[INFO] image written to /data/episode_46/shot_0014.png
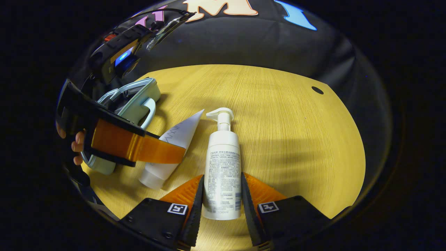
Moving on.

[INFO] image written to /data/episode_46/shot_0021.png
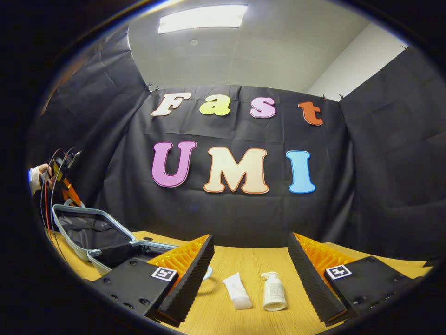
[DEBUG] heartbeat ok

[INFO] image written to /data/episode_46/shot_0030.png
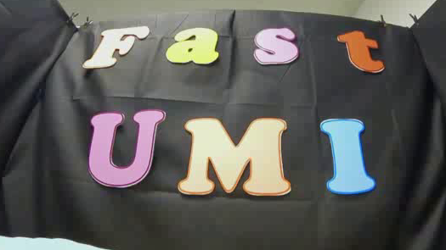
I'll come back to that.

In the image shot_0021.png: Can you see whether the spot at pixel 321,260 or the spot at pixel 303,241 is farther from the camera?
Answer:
The spot at pixel 303,241.
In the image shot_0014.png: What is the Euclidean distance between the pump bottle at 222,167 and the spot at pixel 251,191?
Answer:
0.043 metres.
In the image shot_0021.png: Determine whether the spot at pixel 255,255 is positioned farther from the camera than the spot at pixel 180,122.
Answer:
No.
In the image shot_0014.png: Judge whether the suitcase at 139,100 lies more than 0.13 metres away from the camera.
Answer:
Yes.
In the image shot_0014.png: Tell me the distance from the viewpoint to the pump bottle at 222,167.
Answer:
0.114 metres.
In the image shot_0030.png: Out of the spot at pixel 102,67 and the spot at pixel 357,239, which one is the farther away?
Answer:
The spot at pixel 102,67.
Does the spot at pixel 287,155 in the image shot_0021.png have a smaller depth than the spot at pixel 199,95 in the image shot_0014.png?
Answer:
No.
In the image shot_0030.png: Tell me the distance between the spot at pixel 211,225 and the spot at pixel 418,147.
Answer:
0.817 metres.
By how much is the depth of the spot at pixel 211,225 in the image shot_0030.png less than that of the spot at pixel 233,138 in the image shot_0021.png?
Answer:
0.173 metres.
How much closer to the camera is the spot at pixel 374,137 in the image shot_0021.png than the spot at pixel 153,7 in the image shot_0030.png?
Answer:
2.043 metres.
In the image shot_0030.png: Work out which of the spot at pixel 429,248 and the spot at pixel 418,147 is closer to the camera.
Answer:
The spot at pixel 429,248.
